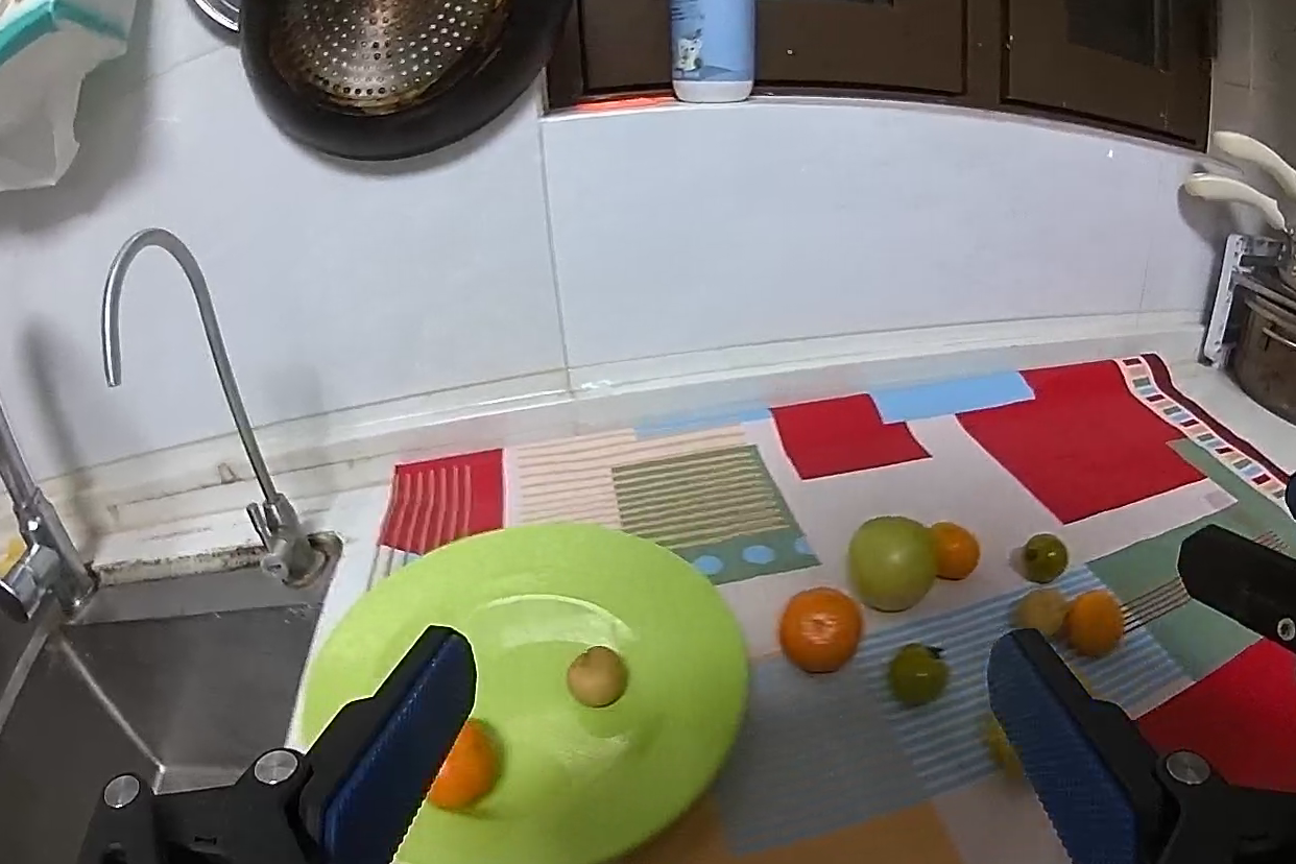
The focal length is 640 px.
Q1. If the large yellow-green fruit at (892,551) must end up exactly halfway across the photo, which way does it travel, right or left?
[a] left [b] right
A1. a

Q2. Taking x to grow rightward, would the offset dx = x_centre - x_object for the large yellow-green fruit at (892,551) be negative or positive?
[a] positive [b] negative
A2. b

